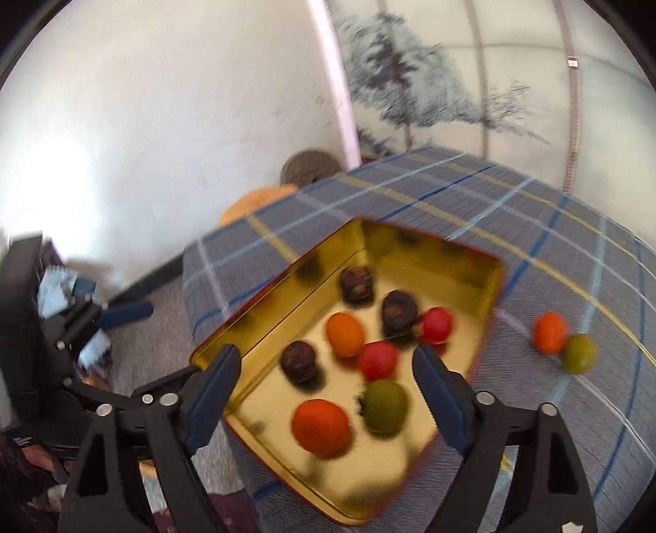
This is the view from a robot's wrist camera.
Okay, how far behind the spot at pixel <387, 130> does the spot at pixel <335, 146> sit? roughly 0.34 meters
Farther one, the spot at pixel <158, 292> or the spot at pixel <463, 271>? the spot at pixel <158, 292>
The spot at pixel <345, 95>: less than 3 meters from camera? yes
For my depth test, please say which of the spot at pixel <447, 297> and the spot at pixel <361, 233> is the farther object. the spot at pixel <361, 233>
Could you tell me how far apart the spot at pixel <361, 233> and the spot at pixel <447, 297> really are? roughly 0.12 meters
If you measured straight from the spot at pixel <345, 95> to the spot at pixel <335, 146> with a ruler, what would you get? roughly 0.41 meters
